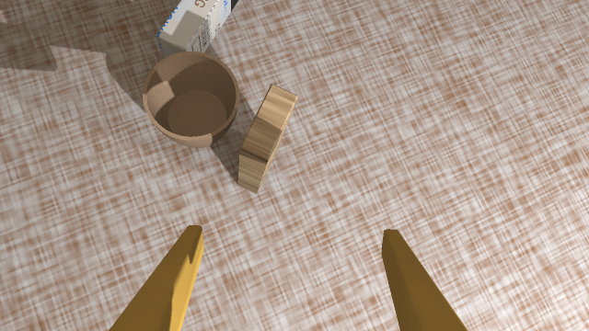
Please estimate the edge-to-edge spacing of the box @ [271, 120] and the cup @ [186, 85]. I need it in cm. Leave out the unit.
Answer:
1.9
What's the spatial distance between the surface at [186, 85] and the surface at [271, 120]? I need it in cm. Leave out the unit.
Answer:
13.6
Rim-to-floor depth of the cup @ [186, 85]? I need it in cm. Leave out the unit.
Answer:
4.7
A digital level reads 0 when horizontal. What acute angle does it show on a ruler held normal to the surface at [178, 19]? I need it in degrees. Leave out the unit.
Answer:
90
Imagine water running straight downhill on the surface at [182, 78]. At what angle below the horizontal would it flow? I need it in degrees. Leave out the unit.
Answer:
79
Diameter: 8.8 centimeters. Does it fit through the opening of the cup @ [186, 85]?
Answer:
No.
